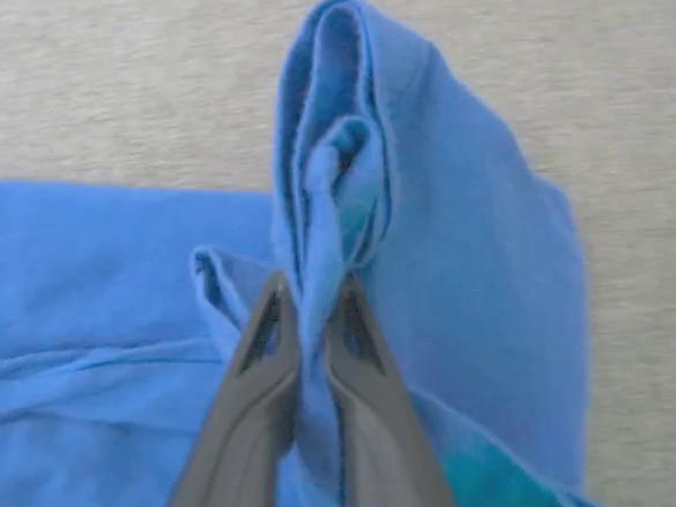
Q1. How far away from the viewer does point (616, 52) sit? Give it in mm. Answer in JSON.
A1. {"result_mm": 187}

Q2. distance camera point (640, 470)
Give it in mm. Answer in JSON.
A2. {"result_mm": 156}

Q3. Range to point (559, 337)? Give it in mm. Answer in JSON.
A3. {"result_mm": 156}

